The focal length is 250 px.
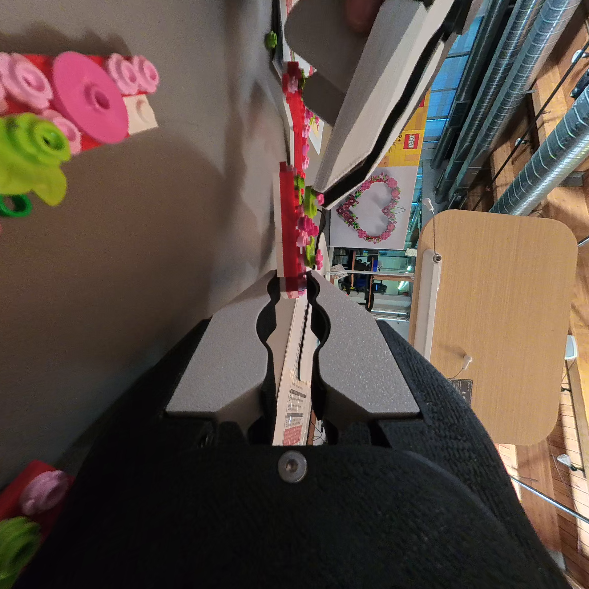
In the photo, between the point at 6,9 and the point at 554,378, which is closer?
the point at 6,9

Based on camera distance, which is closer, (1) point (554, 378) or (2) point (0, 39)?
(2) point (0, 39)

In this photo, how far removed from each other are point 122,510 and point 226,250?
0.356ft

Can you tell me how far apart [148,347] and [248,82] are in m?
0.149

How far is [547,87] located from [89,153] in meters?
5.692

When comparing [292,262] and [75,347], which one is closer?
[75,347]

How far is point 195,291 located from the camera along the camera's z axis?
0.363 ft

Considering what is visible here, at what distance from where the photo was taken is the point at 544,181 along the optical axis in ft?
8.860

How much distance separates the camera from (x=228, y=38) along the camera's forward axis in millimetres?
117

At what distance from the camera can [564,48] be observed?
131.97 inches

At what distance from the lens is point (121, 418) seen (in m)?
0.063

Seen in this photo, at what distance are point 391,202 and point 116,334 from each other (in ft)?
1.490

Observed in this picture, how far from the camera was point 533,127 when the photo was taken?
145.58 inches

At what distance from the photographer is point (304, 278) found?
130 mm

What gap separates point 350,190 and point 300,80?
8.8cm

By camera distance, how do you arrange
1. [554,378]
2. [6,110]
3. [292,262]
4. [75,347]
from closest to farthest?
[6,110]
[75,347]
[292,262]
[554,378]

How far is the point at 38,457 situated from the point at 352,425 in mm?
76

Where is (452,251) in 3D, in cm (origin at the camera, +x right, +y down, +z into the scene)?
(23.1, -6.4, 36.3)

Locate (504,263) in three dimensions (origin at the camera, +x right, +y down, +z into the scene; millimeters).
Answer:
(309, -47, 365)

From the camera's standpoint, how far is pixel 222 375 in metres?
0.074

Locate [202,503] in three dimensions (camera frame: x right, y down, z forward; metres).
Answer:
(-0.017, 0.038, 0.045)

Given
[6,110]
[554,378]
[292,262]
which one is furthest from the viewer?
[554,378]

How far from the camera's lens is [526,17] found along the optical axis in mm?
3236
